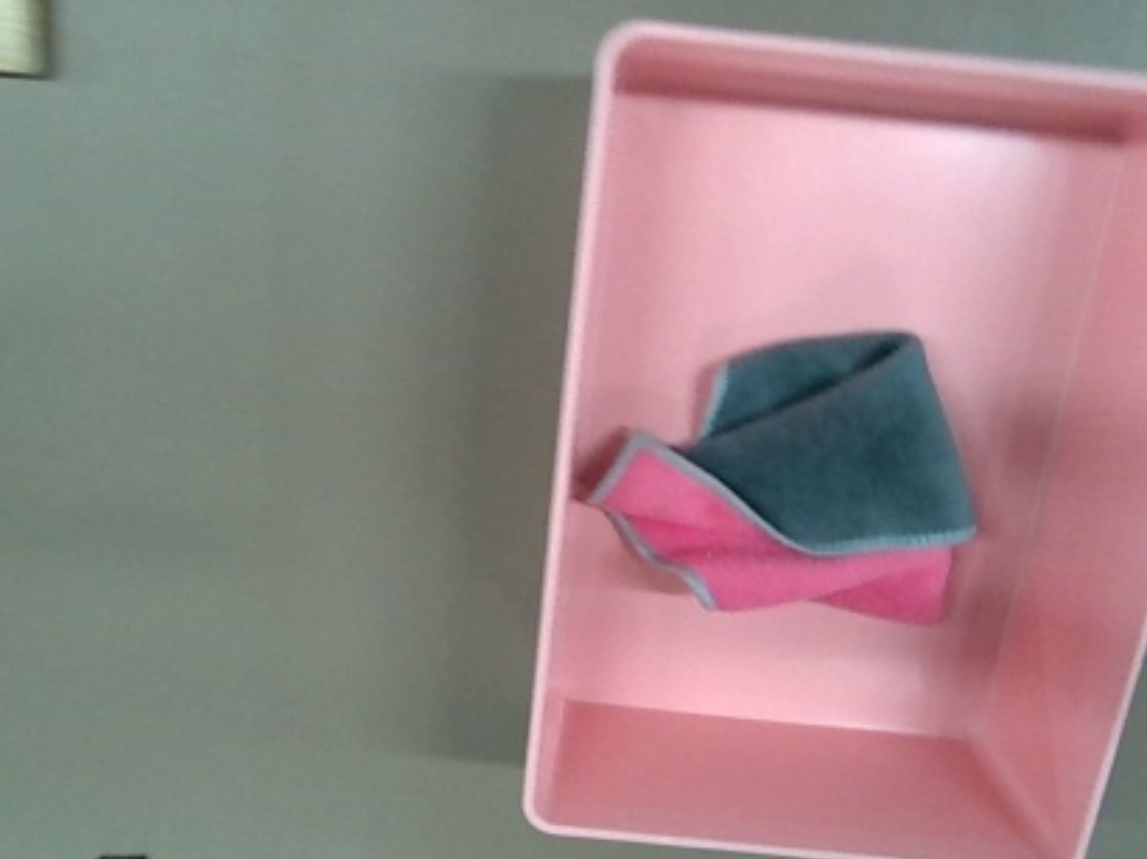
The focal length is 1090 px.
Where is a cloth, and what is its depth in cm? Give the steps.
Position in the image: (815, 477)
Opposite edges: (602, 478), (966, 478)
Size in pixels = 966 - 602 = 364 px
Actual size: about 16.7 cm
Distance from the camera = focal length * actual size / size in pixels = 1090 * 16.7 / 364 = 50.0 cm
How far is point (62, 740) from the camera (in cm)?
57.1
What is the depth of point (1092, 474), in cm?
48.2
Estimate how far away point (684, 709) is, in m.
0.56
